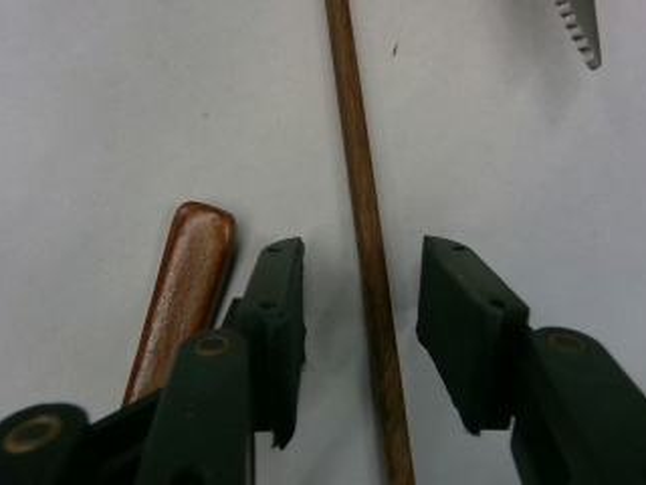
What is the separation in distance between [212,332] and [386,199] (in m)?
0.065

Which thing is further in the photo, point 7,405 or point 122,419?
point 7,405

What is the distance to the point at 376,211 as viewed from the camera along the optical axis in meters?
0.115

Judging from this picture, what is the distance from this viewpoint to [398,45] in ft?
0.388

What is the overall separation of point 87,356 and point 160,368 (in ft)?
0.070

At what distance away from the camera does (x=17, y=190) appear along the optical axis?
113 mm

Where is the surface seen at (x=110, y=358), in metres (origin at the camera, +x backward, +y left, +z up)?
(-0.113, 0.055, -0.030)

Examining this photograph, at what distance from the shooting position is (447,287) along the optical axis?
0.082 metres

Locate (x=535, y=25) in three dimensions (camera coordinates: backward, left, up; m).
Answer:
(-0.120, -0.059, 0.060)

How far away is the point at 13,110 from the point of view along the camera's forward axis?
113 millimetres

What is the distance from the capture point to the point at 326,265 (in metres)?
0.116

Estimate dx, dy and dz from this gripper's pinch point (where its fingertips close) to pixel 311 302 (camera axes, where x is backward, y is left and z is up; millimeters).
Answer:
(-2, 13, -8)

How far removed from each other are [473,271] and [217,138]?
0.074 metres

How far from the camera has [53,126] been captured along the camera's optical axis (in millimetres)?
114

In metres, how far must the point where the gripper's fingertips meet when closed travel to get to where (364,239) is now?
0.008

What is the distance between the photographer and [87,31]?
115 mm

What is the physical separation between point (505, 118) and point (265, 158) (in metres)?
0.066

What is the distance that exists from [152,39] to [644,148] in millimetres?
138

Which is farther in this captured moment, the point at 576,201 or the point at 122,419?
the point at 576,201

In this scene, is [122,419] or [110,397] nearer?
[122,419]

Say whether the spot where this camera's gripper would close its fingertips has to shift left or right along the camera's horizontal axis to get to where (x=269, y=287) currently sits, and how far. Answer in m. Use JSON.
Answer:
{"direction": "left", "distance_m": 0.020}

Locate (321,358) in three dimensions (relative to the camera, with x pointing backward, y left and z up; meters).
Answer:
(-0.116, 0.000, -0.031)

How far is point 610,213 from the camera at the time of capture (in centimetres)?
12.0

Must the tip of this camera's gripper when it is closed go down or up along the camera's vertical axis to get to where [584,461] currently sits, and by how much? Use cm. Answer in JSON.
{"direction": "down", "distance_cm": 1.7}

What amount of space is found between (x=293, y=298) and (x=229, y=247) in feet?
0.126
